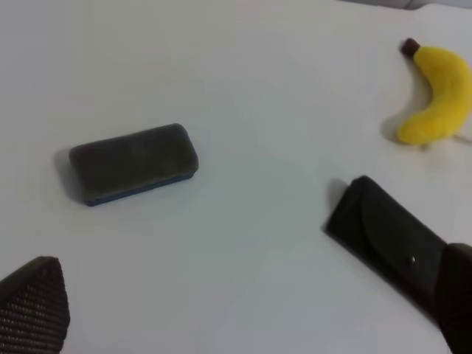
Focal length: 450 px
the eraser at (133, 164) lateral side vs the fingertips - left
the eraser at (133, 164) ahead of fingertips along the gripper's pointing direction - 0.29 m
